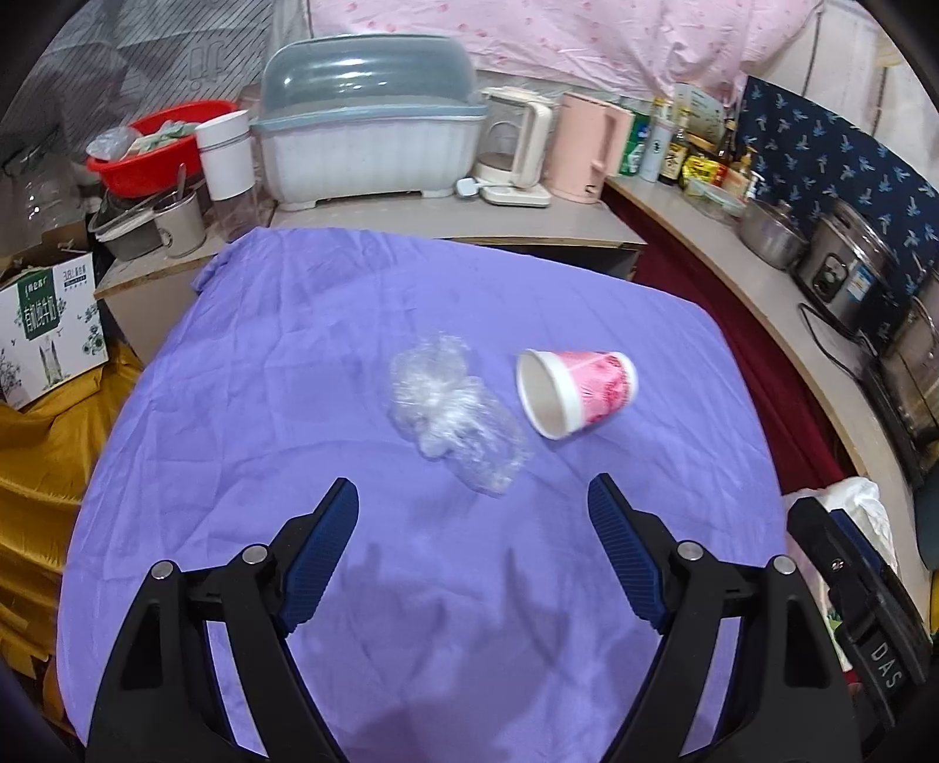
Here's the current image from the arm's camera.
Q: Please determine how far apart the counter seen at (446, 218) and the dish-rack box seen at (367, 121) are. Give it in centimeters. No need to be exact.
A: about 21 cm
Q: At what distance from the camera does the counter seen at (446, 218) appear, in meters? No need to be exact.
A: about 0.56 m
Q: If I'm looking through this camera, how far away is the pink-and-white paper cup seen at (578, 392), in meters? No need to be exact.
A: about 0.26 m
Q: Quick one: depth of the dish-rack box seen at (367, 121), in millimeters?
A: about 426 mm
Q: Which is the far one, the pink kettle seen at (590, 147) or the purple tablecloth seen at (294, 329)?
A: the pink kettle
